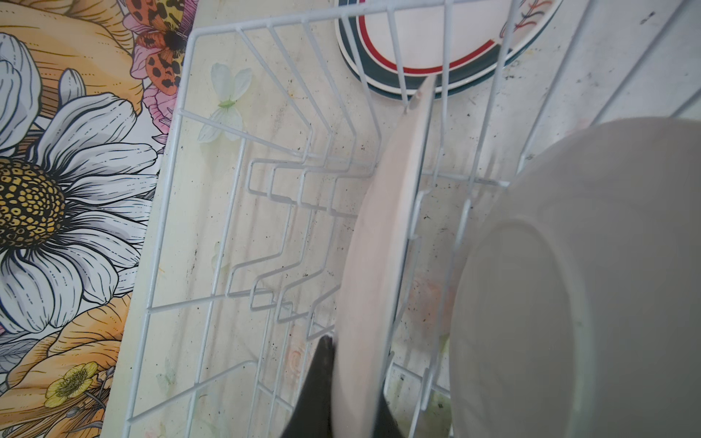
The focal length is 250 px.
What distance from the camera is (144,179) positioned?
396mm

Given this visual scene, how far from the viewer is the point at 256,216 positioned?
0.29m

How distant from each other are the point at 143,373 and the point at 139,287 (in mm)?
122

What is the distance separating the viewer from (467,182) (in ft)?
0.65

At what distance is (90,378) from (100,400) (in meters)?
0.06

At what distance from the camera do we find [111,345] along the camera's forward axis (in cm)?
42.5

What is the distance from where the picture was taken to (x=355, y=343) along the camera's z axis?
0.07 m

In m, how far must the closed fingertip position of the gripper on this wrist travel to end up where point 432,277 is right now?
0.14

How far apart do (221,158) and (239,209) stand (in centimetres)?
7.3

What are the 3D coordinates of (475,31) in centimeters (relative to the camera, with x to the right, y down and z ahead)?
(10.3, -12.8, 18.8)

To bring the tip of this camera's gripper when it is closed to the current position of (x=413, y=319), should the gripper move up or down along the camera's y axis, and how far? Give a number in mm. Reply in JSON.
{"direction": "down", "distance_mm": 37}

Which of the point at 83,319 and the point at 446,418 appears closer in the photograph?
the point at 446,418

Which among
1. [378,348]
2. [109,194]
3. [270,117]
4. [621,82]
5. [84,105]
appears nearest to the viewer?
[378,348]

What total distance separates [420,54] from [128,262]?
1.674 feet

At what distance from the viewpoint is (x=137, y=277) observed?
1.310 feet

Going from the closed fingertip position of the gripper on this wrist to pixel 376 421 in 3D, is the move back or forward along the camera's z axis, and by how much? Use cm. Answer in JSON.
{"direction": "back", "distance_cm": 3.5}

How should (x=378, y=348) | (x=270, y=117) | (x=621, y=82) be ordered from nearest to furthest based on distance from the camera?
(x=378, y=348) < (x=621, y=82) < (x=270, y=117)

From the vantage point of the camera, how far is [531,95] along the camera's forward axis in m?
0.18

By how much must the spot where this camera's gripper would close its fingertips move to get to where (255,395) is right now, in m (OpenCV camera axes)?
(-0.098, 0.145, 0.185)

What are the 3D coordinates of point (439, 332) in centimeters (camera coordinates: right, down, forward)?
(8.0, 9.3, 20.2)

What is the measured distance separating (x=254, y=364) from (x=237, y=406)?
0.06 metres

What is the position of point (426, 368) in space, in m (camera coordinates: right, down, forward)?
(0.071, 0.123, 0.205)

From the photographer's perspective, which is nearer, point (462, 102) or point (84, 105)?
point (462, 102)

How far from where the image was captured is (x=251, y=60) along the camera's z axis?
0.31m

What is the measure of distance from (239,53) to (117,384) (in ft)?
1.72

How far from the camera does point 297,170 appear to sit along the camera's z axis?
0.27 m

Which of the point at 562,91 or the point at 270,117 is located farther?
the point at 270,117
